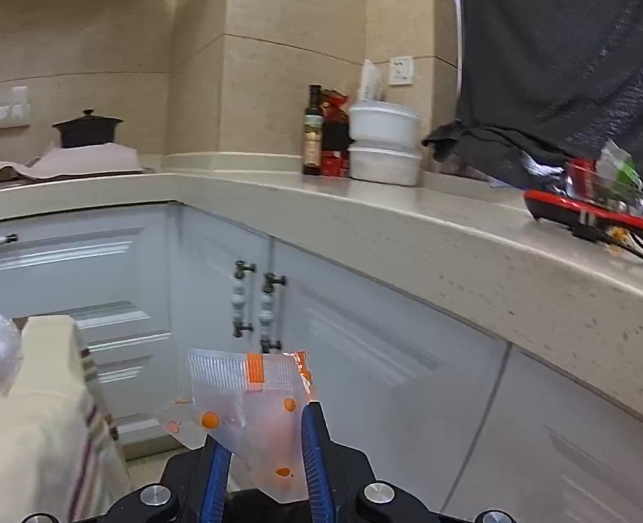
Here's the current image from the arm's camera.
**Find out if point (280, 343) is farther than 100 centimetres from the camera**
Nope.

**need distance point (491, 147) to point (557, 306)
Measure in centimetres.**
68.4

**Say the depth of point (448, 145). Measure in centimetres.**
84.0

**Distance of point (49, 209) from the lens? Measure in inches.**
24.7

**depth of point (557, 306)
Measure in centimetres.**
19.6

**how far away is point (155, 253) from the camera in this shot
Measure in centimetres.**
80.7

